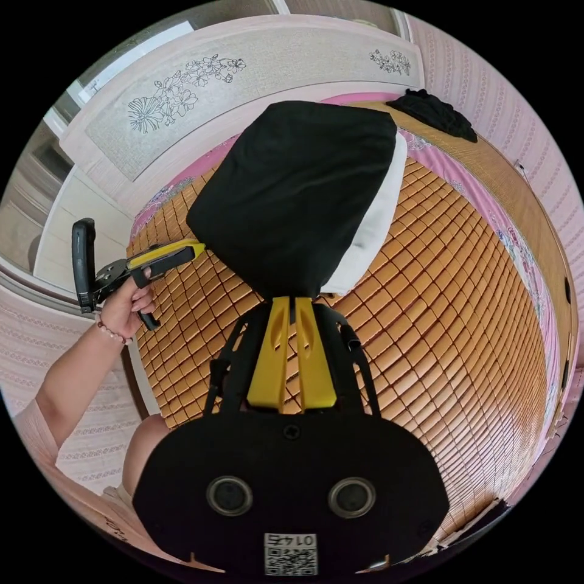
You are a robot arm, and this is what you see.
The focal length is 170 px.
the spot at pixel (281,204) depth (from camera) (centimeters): 15.6
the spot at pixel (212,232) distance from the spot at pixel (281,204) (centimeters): 8.6
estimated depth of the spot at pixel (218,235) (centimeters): 17.1
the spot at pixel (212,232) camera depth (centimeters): 17.4
